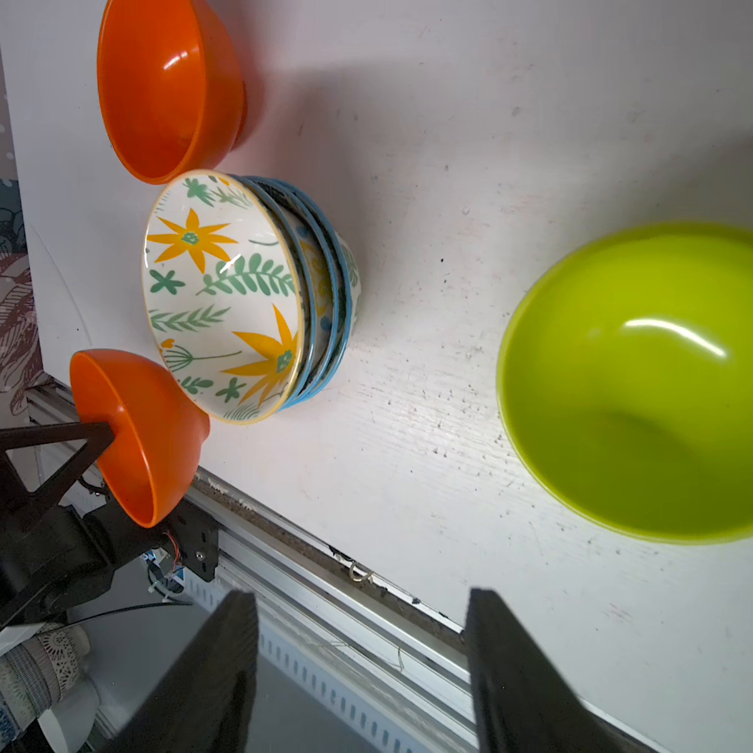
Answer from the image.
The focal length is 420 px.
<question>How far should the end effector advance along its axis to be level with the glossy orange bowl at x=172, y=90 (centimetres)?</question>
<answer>Approx. 28.4 centimetres.</answer>
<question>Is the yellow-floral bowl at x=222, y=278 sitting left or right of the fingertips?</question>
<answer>Left.</answer>
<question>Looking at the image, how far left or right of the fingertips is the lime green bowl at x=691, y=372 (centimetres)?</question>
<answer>Right by 14.2 centimetres.</answer>
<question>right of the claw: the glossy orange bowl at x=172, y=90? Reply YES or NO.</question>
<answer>NO.</answer>
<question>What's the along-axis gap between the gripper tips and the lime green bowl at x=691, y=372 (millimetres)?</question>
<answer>Approx. 102 millimetres.</answer>
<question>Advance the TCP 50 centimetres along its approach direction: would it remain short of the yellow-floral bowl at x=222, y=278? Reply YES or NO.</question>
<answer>NO.</answer>
